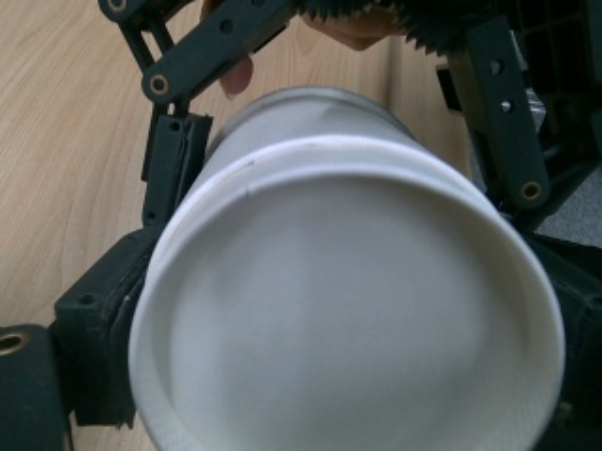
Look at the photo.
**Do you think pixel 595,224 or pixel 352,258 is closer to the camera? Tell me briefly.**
It looks like pixel 352,258 is nearer.

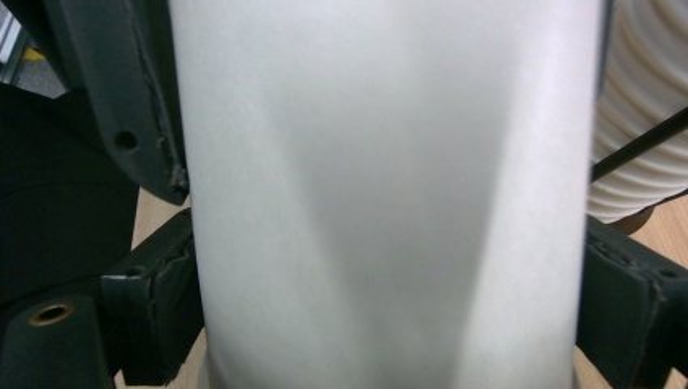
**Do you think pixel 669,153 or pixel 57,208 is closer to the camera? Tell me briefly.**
It looks like pixel 669,153 is nearer.

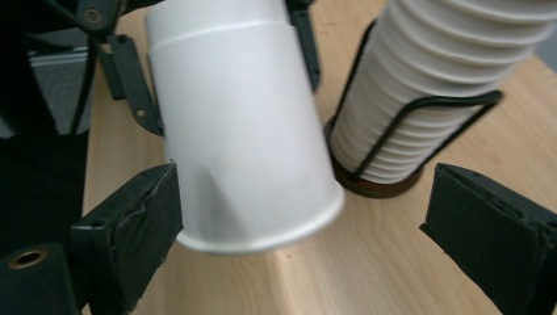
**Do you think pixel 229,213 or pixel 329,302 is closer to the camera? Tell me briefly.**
It looks like pixel 229,213 is nearer.

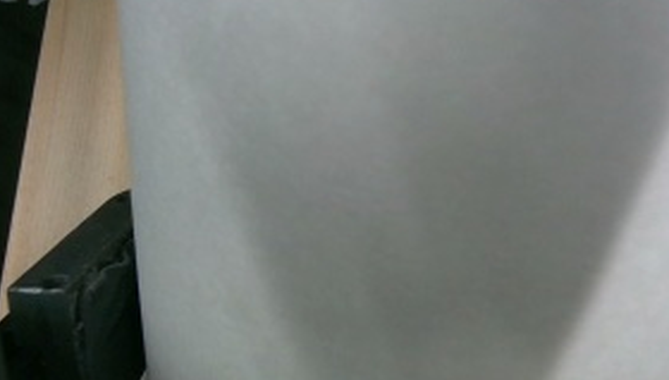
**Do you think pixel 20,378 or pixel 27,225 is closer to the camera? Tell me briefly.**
It looks like pixel 20,378 is nearer.

